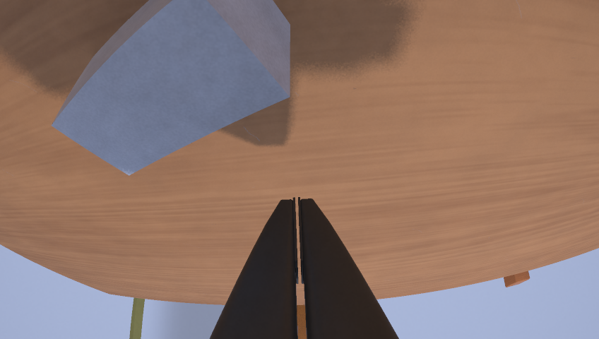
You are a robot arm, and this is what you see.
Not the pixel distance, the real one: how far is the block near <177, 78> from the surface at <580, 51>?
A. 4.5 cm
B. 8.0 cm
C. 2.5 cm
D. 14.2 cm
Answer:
D.
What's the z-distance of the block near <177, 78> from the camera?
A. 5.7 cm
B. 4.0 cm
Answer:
A.
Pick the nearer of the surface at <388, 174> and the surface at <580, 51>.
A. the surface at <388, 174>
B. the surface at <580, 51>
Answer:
B.
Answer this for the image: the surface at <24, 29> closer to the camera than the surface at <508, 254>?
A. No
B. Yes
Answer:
B.
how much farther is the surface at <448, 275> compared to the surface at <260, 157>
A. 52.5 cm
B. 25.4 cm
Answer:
B.
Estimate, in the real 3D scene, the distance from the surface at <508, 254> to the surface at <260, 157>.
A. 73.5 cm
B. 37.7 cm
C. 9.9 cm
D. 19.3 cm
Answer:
B.
